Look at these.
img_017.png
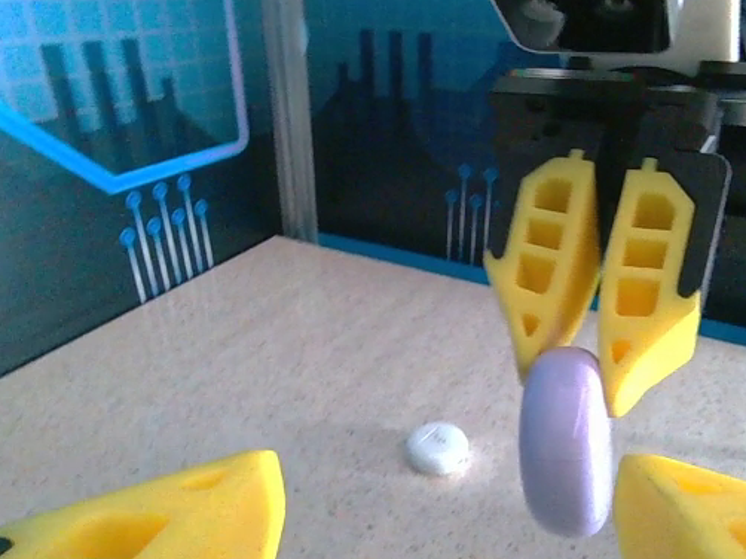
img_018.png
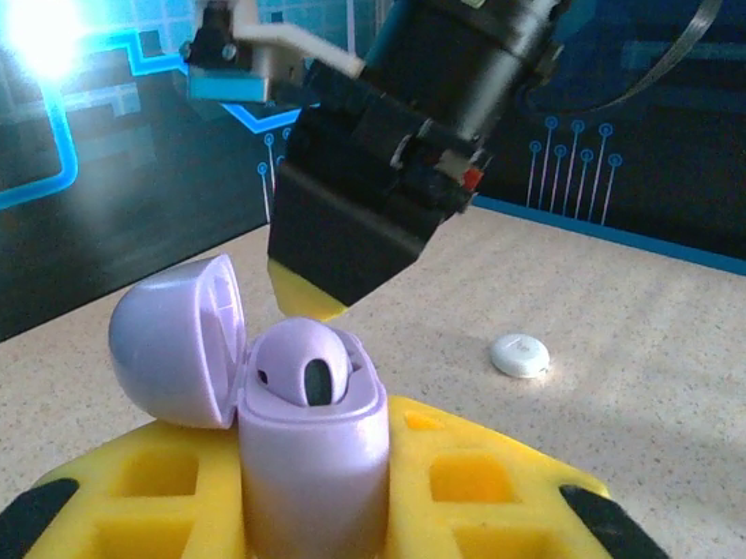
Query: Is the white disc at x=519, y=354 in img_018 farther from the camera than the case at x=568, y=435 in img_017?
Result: yes
